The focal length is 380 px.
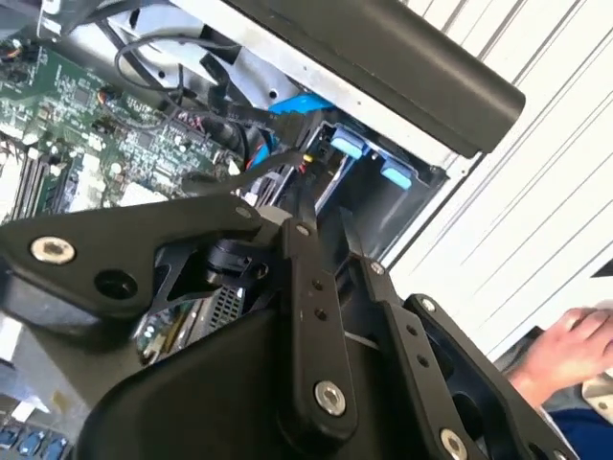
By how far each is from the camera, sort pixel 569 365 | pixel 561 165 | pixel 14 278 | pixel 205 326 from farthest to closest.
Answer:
1. pixel 569 365
2. pixel 561 165
3. pixel 205 326
4. pixel 14 278

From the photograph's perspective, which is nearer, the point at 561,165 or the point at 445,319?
the point at 445,319

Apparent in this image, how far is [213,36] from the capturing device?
22.2cm

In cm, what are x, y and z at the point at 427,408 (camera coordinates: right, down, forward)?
(2.3, 3.4, 7.1)

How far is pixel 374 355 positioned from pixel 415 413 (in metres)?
0.02

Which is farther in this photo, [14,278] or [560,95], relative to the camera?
[560,95]

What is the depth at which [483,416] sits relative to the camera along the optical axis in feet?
0.30

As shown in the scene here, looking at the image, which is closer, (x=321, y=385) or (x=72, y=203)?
(x=321, y=385)

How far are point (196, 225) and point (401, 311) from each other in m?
0.06

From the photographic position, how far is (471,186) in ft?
1.19

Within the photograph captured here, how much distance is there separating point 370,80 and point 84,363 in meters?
0.15

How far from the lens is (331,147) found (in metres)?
0.20

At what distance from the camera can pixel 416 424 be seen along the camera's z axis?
0.226 ft

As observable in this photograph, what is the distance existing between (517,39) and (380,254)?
0.22 m

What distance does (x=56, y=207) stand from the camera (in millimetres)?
360

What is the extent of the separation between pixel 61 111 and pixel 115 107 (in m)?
0.05

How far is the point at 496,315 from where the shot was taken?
0.44 meters

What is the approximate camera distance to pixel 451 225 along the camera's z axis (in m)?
0.38

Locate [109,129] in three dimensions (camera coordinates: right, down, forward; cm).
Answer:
(-17.1, -8.6, 32.9)

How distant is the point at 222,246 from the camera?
0.339 feet

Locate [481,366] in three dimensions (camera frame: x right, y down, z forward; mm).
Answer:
(46, 36, 98)

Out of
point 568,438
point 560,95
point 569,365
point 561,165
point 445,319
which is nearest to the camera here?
point 445,319

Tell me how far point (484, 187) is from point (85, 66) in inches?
14.71
